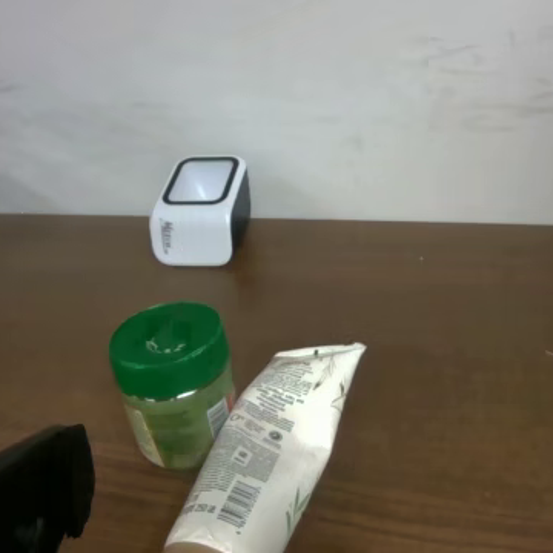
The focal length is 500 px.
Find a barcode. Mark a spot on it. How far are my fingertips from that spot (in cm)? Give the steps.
Where the fingertips would meet: pixel (324, 458), depth ≈ 9.5 cm
Barcode: pixel (243, 496), depth ≈ 23.8 cm
Forward = object depth - fingertip depth = 23.8 - 9.5 = 14.3 cm
Right of the fingertips ≈ -3.9 cm
Down from the fingertips ≈ 7.2 cm
Total distance = √(forward² + right² + down²) = √(14.3² + (-3.9)² + 7.2²) = 16.5 cm
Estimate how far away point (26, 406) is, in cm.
36.5
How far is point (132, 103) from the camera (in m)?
0.615
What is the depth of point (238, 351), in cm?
41.3
